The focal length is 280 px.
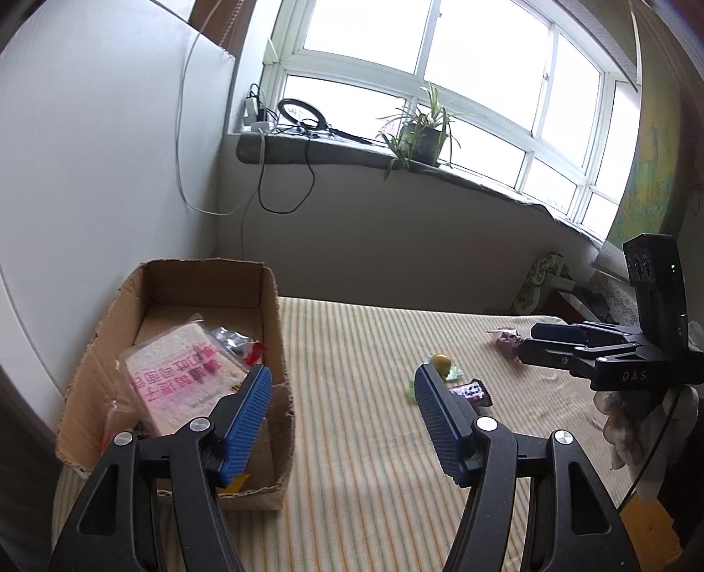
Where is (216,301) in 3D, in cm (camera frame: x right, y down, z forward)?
(-16.7, 1.8, 31.9)

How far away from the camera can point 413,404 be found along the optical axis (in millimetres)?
271

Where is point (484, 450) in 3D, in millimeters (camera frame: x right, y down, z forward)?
(38, 46, 63)

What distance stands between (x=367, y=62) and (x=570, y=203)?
5.959 feet

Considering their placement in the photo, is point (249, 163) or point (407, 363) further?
point (249, 163)

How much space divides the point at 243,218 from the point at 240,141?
0.661 ft

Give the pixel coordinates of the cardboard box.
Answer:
[272,312]

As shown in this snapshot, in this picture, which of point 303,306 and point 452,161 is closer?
point 303,306

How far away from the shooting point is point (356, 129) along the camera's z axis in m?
1.29

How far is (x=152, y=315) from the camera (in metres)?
0.27

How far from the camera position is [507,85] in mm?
1201

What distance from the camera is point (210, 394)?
156 mm

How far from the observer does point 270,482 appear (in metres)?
0.16

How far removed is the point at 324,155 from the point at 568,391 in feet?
2.34

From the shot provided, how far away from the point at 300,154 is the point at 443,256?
0.51 meters

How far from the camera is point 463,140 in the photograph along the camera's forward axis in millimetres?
1375

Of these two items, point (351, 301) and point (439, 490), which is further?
point (351, 301)

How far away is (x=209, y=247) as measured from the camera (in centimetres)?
64.4
